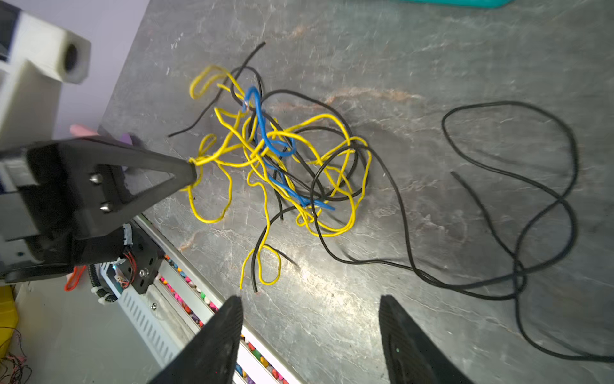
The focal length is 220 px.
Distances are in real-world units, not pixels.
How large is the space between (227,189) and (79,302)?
386 mm

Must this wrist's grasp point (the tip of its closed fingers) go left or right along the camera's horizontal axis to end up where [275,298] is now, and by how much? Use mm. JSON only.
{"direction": "left", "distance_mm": 40}

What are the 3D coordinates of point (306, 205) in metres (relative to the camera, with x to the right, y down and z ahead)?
(-0.004, 0.022, 0.232)

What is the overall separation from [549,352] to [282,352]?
229mm

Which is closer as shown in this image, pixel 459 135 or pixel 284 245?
pixel 459 135

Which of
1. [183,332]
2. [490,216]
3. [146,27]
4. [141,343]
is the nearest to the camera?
[490,216]

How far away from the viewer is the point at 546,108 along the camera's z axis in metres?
0.18

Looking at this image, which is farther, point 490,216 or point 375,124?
point 375,124

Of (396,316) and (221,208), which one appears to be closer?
(396,316)

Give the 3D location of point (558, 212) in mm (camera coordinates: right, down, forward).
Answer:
(192, 20, 167)

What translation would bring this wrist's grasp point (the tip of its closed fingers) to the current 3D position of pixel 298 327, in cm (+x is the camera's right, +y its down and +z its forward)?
(-1.2, 9.6, 14.1)

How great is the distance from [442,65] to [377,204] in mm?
145

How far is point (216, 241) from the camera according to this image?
11.69 inches

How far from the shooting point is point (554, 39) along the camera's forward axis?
0.18 m

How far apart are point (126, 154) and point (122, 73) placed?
46.1cm

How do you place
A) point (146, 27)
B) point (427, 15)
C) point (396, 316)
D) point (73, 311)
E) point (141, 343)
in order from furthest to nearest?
point (146, 27), point (73, 311), point (141, 343), point (427, 15), point (396, 316)

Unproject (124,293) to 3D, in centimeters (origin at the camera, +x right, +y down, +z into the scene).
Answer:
(-30.7, 16.9, 35.5)

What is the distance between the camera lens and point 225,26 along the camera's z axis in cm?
35.3

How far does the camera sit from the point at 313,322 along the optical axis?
0.23 m

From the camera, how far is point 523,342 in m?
0.17

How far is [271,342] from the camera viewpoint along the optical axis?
24.5cm

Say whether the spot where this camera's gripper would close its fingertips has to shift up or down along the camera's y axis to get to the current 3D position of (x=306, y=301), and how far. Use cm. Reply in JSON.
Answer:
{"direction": "down", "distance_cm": 6.9}

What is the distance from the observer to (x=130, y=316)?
34.3cm

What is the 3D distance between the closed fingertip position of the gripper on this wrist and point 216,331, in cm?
3.8

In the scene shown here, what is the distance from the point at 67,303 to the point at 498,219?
2.281 feet

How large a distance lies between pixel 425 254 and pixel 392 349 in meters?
0.15

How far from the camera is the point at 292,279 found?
0.804ft
